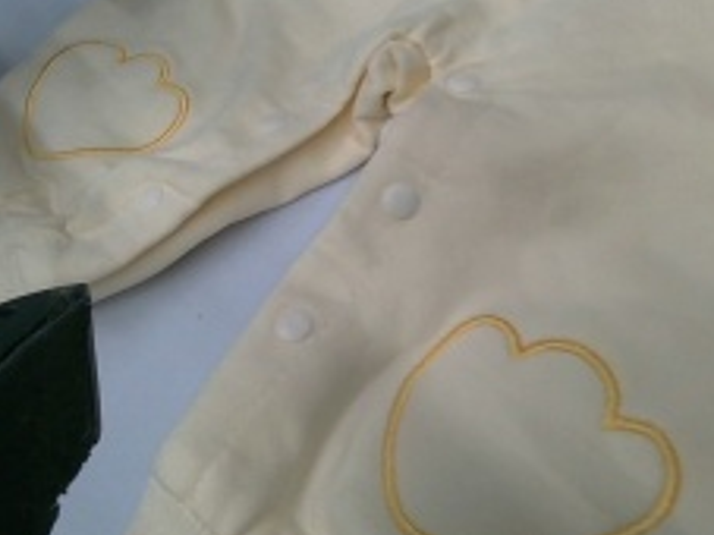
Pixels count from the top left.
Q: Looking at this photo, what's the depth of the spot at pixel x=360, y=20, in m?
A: approx. 0.237 m
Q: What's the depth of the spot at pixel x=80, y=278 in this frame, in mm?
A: approx. 195 mm
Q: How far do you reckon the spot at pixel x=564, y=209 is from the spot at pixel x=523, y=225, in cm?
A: approx. 1.1 cm
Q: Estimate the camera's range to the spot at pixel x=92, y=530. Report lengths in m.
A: approx. 0.178 m
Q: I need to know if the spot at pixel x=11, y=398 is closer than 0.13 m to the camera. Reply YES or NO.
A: YES
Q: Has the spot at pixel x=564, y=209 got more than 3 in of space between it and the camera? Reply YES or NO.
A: YES
